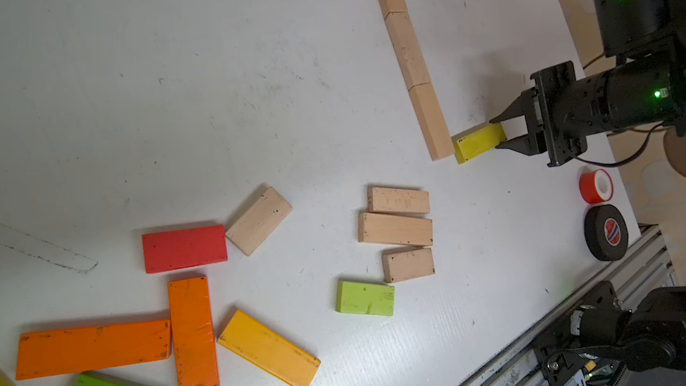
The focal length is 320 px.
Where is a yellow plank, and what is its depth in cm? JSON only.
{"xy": [246, 337], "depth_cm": 27.2}
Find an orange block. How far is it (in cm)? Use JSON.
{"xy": [189, 293], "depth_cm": 25.9}
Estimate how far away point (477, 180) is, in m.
0.430
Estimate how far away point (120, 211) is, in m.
0.259
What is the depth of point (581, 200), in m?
0.520
